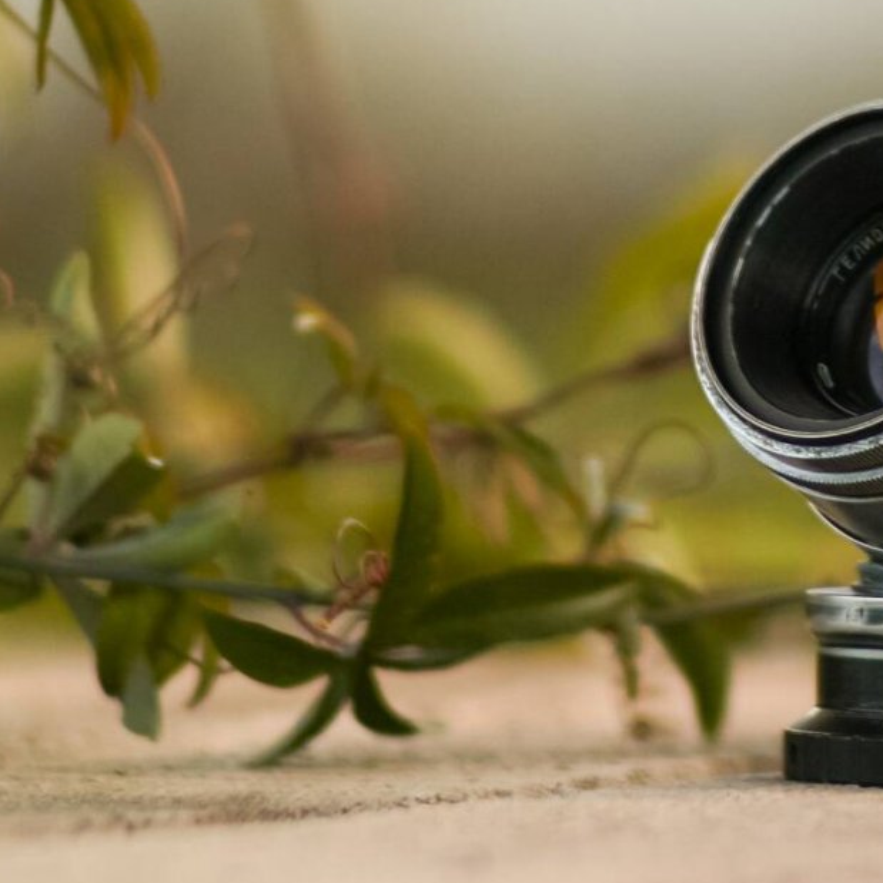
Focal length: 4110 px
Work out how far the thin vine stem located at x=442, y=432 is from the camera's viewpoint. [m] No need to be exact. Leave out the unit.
0.62
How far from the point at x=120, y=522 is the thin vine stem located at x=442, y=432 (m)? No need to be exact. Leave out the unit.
0.10
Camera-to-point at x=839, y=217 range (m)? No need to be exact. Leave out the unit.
0.54
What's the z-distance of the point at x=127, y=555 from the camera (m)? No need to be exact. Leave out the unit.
0.52
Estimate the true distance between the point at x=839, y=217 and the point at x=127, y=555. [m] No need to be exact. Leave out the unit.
0.10
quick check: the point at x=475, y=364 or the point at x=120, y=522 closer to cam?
point at x=120, y=522
